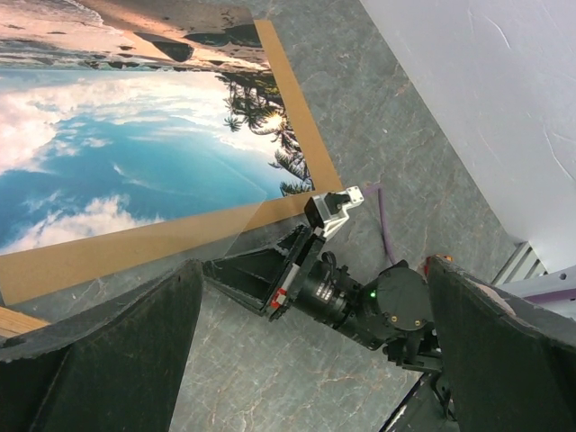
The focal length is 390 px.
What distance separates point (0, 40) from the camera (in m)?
0.416

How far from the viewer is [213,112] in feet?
1.658

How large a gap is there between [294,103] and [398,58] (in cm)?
30.3

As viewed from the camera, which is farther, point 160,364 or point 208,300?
point 208,300

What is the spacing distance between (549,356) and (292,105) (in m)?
0.539

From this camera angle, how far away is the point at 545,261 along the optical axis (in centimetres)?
74.2

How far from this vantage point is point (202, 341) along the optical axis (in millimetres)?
415

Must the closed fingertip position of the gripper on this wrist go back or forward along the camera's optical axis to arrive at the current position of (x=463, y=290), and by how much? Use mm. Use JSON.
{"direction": "back", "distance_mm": 41}

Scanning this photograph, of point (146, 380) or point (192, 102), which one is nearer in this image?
point (146, 380)

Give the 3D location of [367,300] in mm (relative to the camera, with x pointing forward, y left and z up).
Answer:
(350, -73, -77)

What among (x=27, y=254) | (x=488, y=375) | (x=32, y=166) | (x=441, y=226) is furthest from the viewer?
(x=441, y=226)

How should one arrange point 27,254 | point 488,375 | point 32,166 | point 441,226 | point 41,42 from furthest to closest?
point 441,226 → point 41,42 → point 32,166 → point 27,254 → point 488,375

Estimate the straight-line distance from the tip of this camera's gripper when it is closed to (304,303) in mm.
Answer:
250

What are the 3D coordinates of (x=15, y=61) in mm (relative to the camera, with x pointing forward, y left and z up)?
(416, 276, 157)

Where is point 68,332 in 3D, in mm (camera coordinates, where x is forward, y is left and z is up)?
(84, 45, -24)

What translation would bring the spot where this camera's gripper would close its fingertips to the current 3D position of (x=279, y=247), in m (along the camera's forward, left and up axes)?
(0.253, 0.018, -0.014)

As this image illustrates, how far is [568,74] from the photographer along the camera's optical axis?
0.578 meters

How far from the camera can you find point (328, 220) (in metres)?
0.431

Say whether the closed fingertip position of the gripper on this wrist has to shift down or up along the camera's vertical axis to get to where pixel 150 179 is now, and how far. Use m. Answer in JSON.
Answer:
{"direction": "up", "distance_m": 0.059}

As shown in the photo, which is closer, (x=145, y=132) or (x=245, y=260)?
(x=245, y=260)

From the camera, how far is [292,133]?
554mm

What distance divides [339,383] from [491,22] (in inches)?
24.49

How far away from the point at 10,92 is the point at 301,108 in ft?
1.130

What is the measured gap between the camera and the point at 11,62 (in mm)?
415

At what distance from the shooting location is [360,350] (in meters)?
0.495

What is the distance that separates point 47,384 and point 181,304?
6.1 centimetres

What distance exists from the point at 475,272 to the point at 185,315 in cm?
63.1
